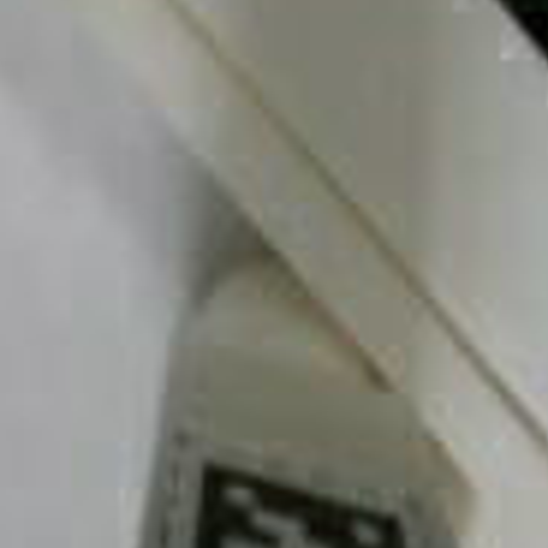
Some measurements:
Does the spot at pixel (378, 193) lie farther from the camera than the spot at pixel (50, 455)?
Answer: No.
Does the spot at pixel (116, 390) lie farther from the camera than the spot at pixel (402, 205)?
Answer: Yes.
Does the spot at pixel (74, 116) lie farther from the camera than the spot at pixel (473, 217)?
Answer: Yes.
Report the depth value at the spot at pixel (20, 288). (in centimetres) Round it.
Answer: 14 cm.
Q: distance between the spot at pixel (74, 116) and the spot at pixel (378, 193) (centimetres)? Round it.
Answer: 5 cm.
